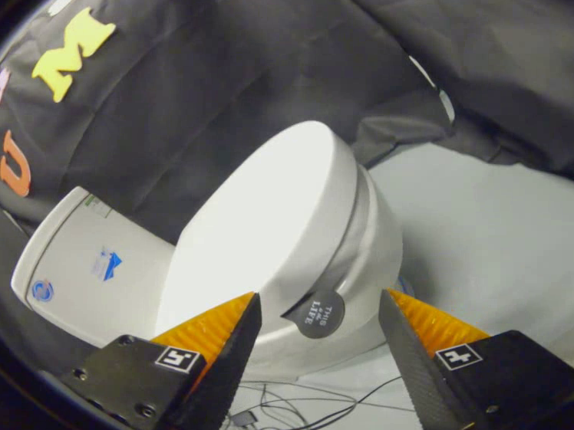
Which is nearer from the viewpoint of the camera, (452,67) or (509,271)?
(509,271)

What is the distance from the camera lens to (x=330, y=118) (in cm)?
91.5

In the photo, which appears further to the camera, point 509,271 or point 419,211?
point 419,211

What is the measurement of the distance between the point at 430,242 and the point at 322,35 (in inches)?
34.20

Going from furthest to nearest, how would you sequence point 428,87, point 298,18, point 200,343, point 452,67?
point 428,87 > point 298,18 > point 452,67 > point 200,343

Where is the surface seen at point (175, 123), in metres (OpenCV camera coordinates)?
(-0.439, -0.385, 0.809)

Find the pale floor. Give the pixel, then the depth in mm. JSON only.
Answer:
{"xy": [516, 241], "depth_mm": 359}

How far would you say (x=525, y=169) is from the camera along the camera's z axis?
42.6 centimetres

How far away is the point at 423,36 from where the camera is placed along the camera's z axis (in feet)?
1.298

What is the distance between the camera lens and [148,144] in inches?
32.62

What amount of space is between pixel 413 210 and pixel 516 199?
31.7 centimetres

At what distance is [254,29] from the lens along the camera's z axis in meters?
0.626

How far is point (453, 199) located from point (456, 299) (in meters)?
0.335

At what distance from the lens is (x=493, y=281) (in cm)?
35.3

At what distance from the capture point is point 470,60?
0.330 m

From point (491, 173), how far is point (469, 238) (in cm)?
26.2

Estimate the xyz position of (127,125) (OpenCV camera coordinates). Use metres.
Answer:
(-0.638, -0.373, 0.746)

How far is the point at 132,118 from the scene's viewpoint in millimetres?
735

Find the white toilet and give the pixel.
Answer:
(301, 254)
